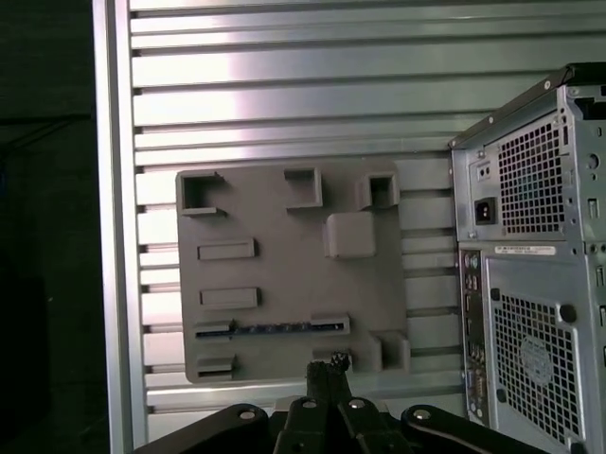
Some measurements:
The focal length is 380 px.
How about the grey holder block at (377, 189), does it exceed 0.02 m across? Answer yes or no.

yes

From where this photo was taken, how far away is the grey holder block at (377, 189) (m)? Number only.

0.358

